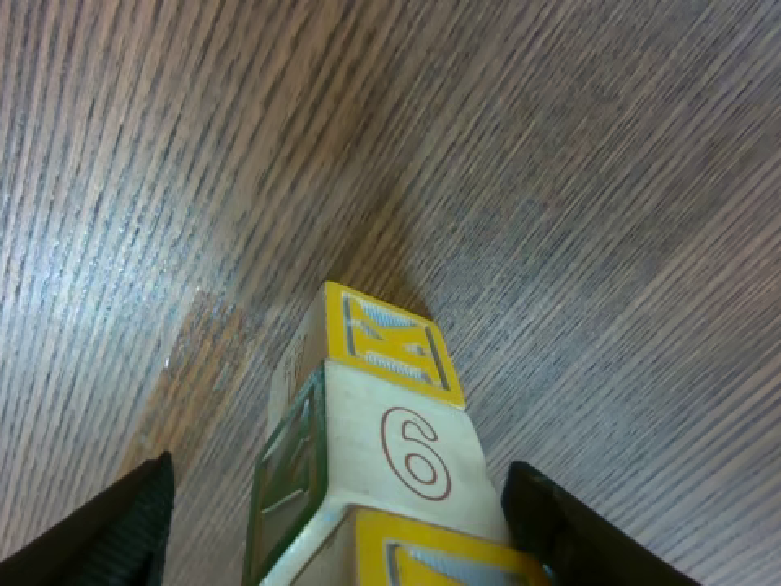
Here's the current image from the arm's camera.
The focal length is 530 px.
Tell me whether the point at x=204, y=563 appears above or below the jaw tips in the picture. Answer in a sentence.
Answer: In the picture, the point at x=204, y=563 is below the jaw tips.
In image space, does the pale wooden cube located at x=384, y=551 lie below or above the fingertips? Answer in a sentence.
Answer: The pale wooden cube located at x=384, y=551 appears below the fingertips in the image.
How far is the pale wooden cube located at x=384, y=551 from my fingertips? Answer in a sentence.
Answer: Measured from the fingertips, the pale wooden cube located at x=384, y=551 is 34 millimetres away.
